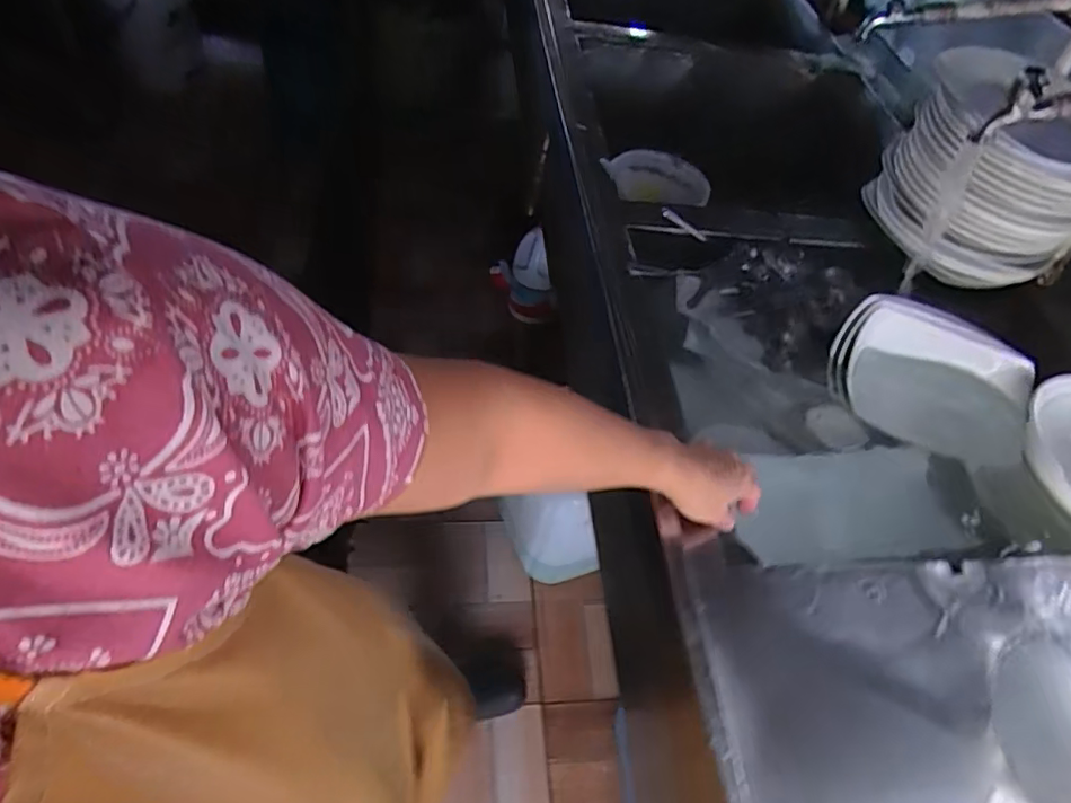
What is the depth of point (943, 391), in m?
0.742
